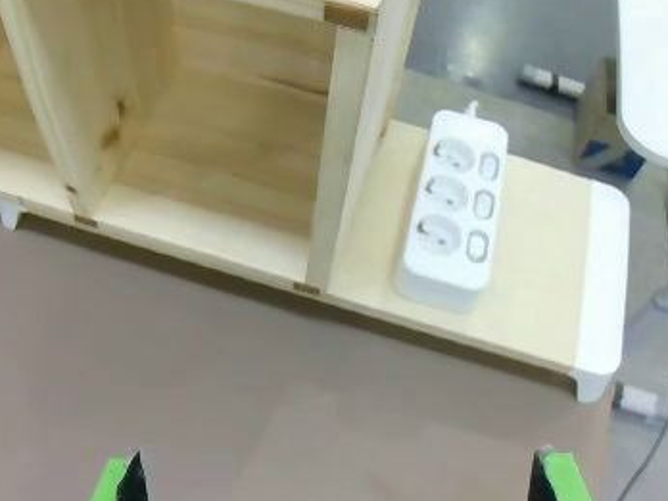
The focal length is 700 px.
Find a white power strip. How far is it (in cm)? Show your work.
Position in the image: (453, 219)
Edge pixels: (415, 195), (498, 213)
Size in pixels = sqrt((498 - 415)^2 + (213 - 195)^2) = 85 px
True size: about 6.9 cm
Depth = focal length * true size / size in pixels = 700 * 6.9 / 85 = 56.8 cm
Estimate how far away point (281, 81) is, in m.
0.610
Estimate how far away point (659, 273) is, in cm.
171.4
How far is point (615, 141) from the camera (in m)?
1.750
